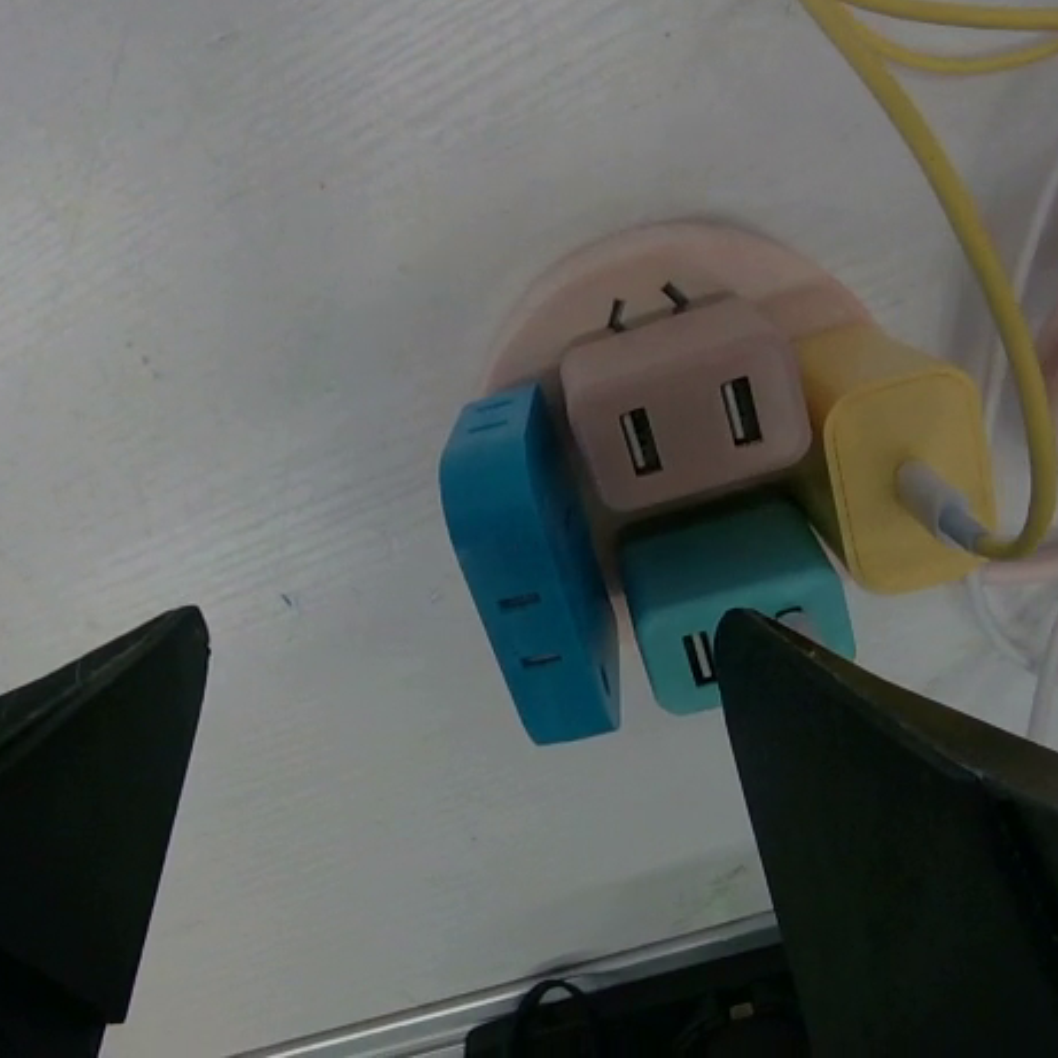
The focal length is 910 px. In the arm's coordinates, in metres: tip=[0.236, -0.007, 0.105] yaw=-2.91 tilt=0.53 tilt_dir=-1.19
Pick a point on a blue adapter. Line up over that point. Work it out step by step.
Blue adapter: at (512, 508)
Going straight down, the gripper lands at: (466, 598)
Error right in the image ≈ 0.008 m
Error up in the image ≈ 0.017 m
Image right, in the arm's axes = (cos(yaw), sin(yaw)) = (cos(-2.91), sin(-2.91)) = (-0.973, -0.230)
Image up, in the arm's axes = (-sin(yaw), cos(yaw)) = (0.230, -0.973)
Move = error right × image right + error up × image up = 0.008 × (-0.973, -0.230) + 0.017 × (0.230, -0.973) = (-0.004, -0.018) m
New position = tip + move = (0.236, -0.007) + (-0.004, -0.018) = (0.232, -0.025) m
Length of the move = √((-0.004)² + (-0.018)²) = 0.018 m
Lined up to begin with (within 0.02 m)? 0.018 < 0.02, so yes
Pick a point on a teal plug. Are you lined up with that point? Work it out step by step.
Teal plug: at (749, 554)
Going straight down, the gripper lands at: (466, 598)
Error right in the image ≈ 0.054 m
Error up in the image ≈ 0.001 m
Image right, in the arm's axes = (cos(yaw), sin(yaw)) = (cos(-2.91), sin(-2.91)) = (-0.973, -0.230)
Image up, in the arm's axes = (-sin(yaw), cos(yaw)) = (0.230, -0.973)
Move = error right × image right + error up × image up = 0.054 × (-0.973, -0.230) + 0.001 × (0.230, -0.973) = (-0.052, -0.013) m
New position = tip + move = (0.236, -0.007) + (-0.052, -0.013) = (0.184, -0.020) m
Length of the move = √((-0.052)² + (-0.013)²) = 0.054 m
Lined up (within 0.02 m)? 0.054 ≥ 0.02, so no
